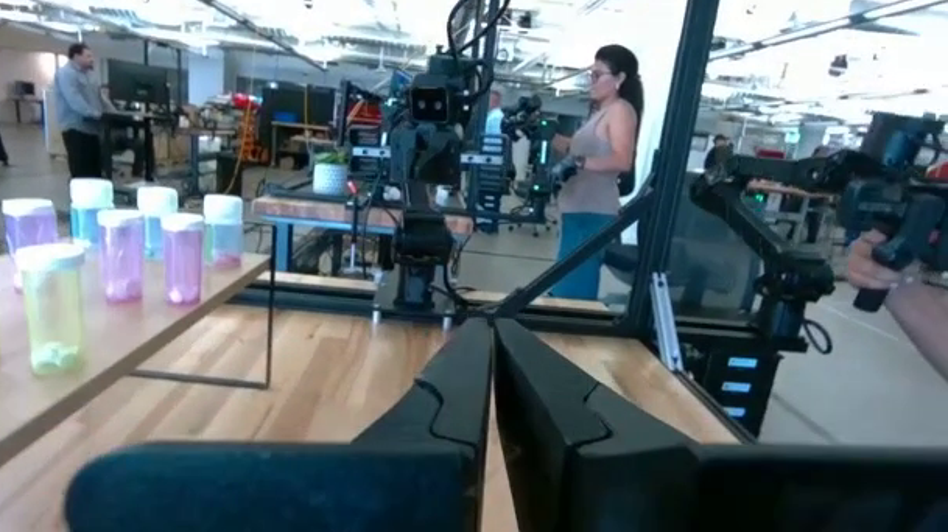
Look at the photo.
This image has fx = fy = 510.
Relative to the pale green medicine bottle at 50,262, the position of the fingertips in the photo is lower.
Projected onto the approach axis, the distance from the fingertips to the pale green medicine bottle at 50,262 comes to 12.6 cm.
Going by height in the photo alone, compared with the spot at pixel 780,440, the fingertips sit higher.
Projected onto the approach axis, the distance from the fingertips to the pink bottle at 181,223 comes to 22.8 cm.
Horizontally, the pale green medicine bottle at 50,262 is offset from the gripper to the left.
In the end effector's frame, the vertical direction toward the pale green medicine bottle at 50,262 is down.
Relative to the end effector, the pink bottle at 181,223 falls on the left.
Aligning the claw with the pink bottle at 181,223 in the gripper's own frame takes 19.4 cm to the left and 3.9 cm down.
